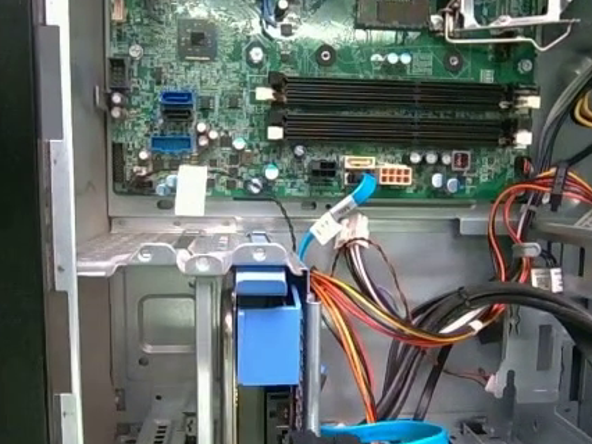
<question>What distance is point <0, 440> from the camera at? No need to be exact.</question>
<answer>16 centimeters.</answer>
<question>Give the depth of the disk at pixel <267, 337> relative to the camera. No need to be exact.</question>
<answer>18 centimeters.</answer>
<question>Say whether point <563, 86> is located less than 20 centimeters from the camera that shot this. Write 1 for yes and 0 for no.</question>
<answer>0</answer>
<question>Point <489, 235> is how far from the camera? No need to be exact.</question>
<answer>32 centimeters.</answer>
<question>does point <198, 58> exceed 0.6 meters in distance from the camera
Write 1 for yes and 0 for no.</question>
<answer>0</answer>
